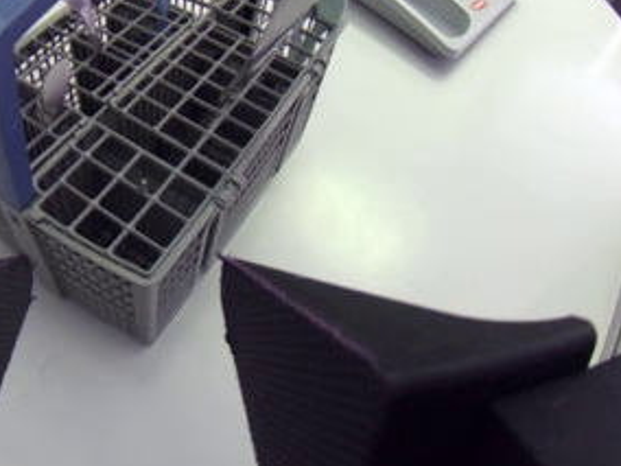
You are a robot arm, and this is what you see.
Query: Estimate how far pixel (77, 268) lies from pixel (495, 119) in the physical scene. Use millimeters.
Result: 417 mm
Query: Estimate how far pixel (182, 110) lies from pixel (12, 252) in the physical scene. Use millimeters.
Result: 164 mm
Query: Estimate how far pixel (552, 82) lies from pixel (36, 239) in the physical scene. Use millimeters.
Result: 576 mm
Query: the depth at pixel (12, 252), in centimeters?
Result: 28.7 cm
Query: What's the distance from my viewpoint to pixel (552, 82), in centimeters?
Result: 54.3 cm
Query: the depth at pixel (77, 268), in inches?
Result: 8.4 in
